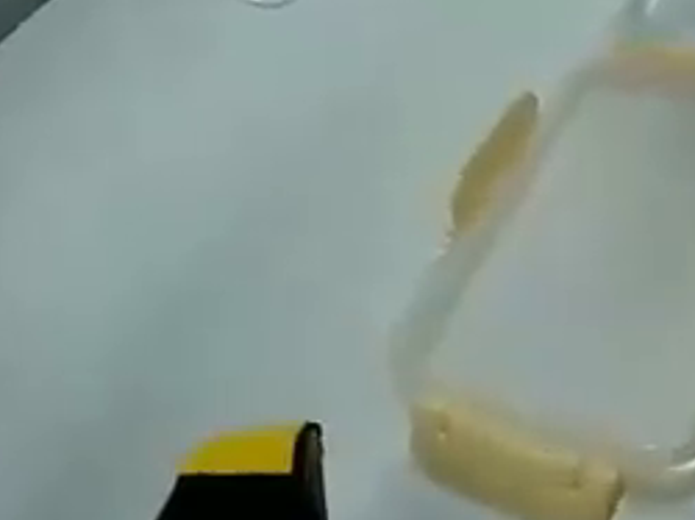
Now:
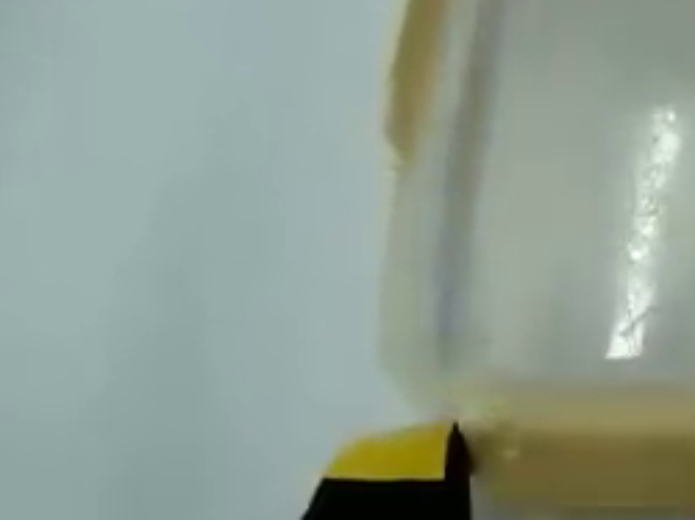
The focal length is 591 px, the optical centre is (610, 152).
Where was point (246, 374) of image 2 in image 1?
[250, 353]
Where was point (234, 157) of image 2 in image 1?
[311, 184]
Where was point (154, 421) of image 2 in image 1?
[153, 361]
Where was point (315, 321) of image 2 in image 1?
[327, 331]
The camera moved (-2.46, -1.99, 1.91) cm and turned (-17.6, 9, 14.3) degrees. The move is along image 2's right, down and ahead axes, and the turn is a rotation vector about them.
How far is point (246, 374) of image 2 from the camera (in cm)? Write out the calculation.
In image 1: (250, 353)
Lens distortion: too large to triangulate
Depth by eye ≈ 16.0 cm
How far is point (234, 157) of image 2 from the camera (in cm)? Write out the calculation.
In image 1: (311, 184)
Lens distortion: too large to triangulate
Depth by eye ≈ 19.6 cm
